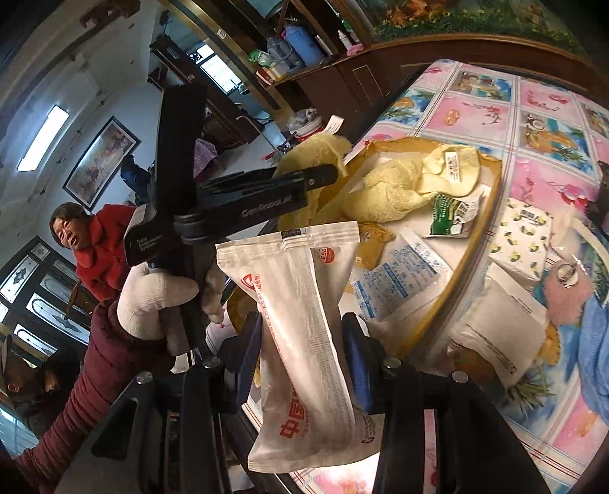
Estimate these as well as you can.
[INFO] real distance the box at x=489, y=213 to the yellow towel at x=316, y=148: 6.0 inches
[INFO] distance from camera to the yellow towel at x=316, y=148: 7.3 inches
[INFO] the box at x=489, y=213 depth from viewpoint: 5.3 inches
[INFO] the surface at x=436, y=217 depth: 7.2 inches
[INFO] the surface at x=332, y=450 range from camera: 2.9 inches
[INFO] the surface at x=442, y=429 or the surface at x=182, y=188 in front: The surface at x=442, y=429
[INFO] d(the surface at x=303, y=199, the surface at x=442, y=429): 5.4 inches
